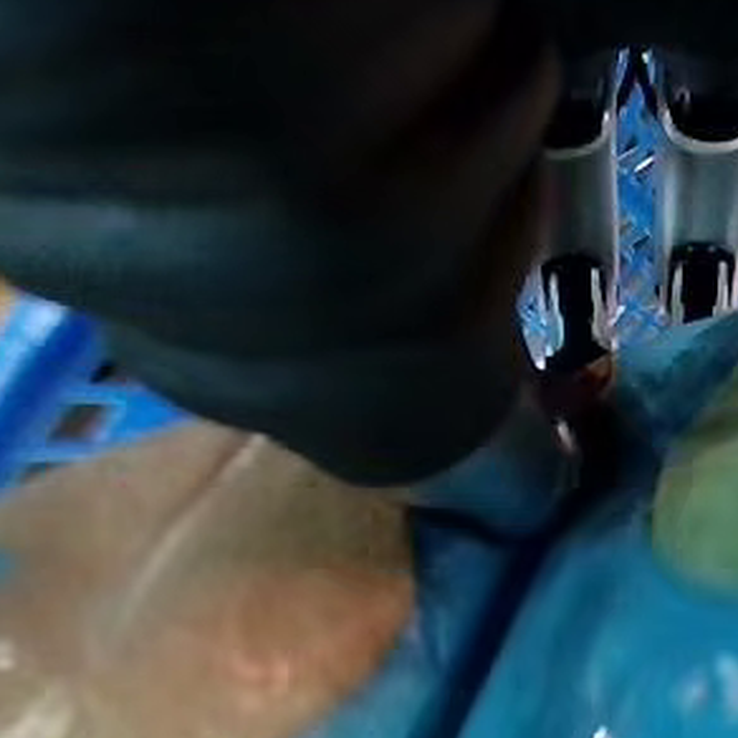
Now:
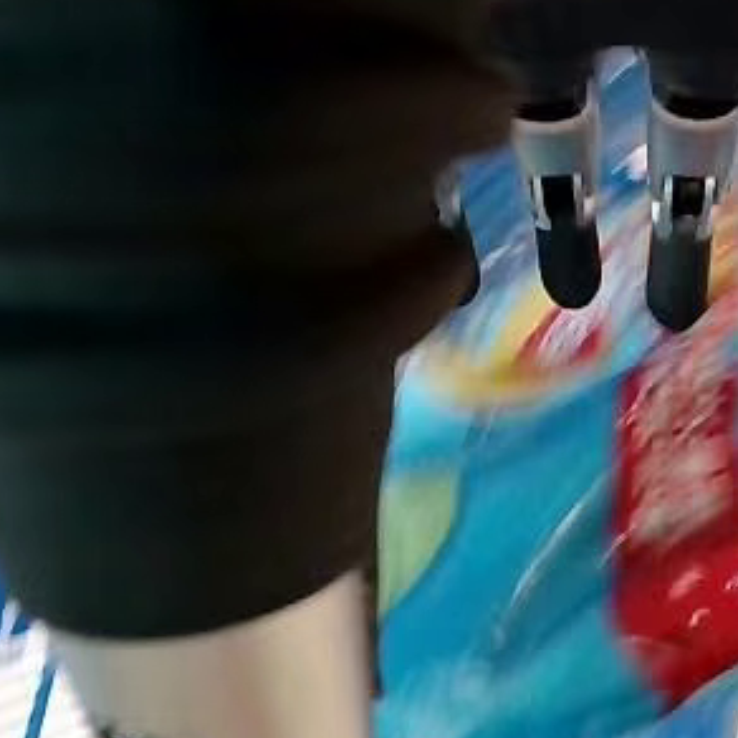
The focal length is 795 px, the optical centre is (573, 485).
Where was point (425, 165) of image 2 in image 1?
on the gripper
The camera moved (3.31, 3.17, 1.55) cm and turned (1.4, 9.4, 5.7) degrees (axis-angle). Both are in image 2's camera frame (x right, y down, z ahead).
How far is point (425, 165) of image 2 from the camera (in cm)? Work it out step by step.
In image 1: it moves with the camera, so can't triangulate
Estimated depth ≈ 5.2 cm
